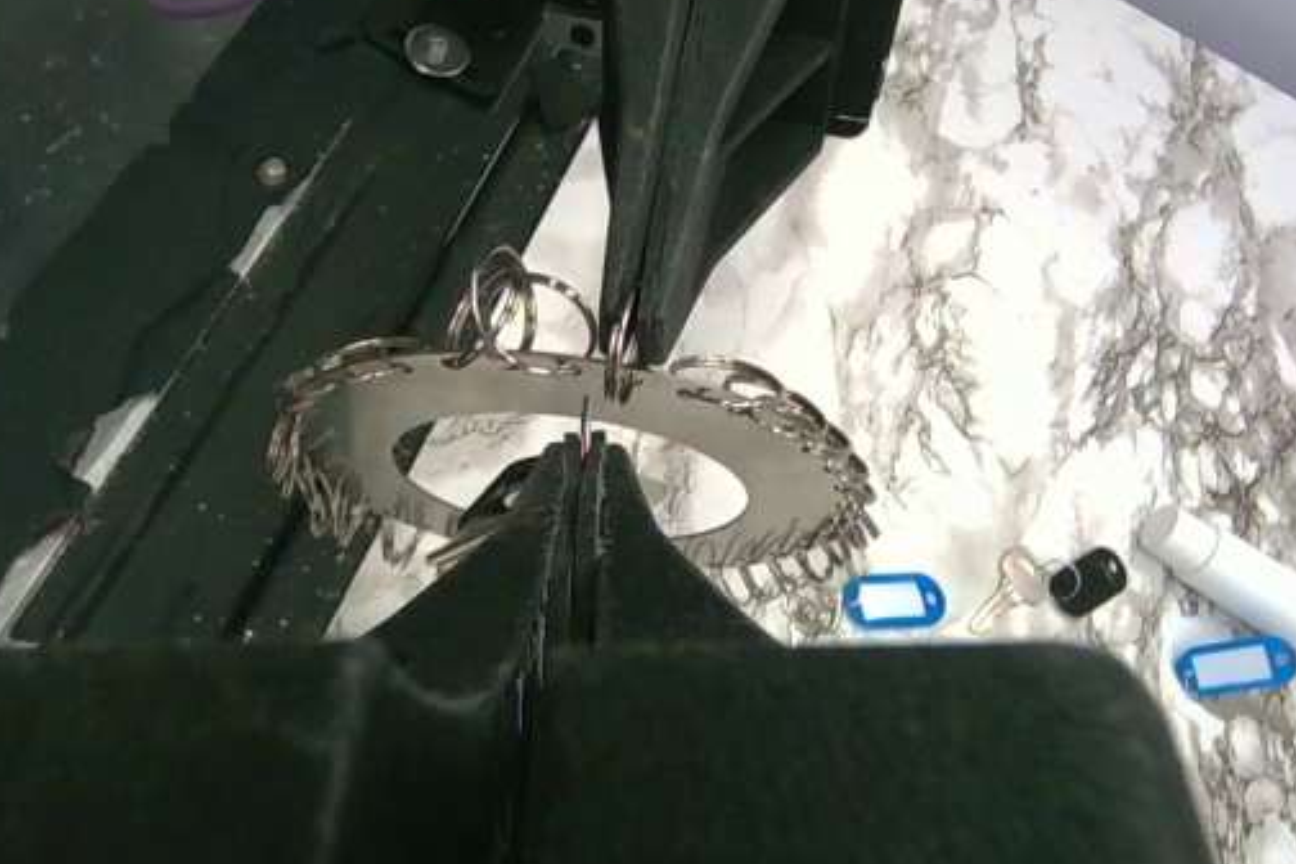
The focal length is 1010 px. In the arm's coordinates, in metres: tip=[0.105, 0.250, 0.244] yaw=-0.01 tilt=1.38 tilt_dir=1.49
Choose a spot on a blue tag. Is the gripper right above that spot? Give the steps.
Blue tag: at (883, 600)
Going straight down, the gripper lands at: (381, 702)
Error right in the picture ~ 0.199 m
Error up in the picture ~ 0.048 m
Picture right, in the arm's axes = (cos(yaw), sin(yaw)) = (cos(-0.01), sin(-0.01)) = (1.000, -0.010)
Picture up, in the arm's axes = (-sin(yaw), cos(yaw)) = (0.010, 1.000)
Move = error right * picture right + error up * picture up = 0.199 * (1.000, -0.010) + 0.048 * (0.010, 1.000) = (0.199, 0.046) m
Goal = tip + move = (0.105, 0.250) + (0.199, 0.046) = (0.304, 0.296) m
Distance to move = sqrt(0.199**2 + 0.046**2) = 0.204 m
Lined up (within 0.02 m)? 0.204 >= 0.02, so no
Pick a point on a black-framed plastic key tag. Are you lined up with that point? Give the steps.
Black-framed plastic key tag: at (1089, 579)
Going straight down, the gripper lands at: (381, 702)
Error right in the picture ~ 0.307 m
Error up in the picture ~ 0.064 m
Picture right, in the arm's axes = (cos(yaw), sin(yaw)) = (cos(-0.01), sin(-0.01)) = (1.000, -0.010)
Picture up, in the arm's axes = (-sin(yaw), cos(yaw)) = (0.010, 1.000)
Move = error right * picture right + error up * picture up = 0.307 * (1.000, -0.010) + 0.064 * (0.010, 1.000) = (0.308, 0.061) m
Goal = tip + move = (0.105, 0.250) + (0.308, 0.061) = (0.413, 0.311) m
Distance to move = sqrt(0.308**2 + 0.061**2) = 0.314 m
Lined up (within 0.02 m)? 0.314 >= 0.02, so no
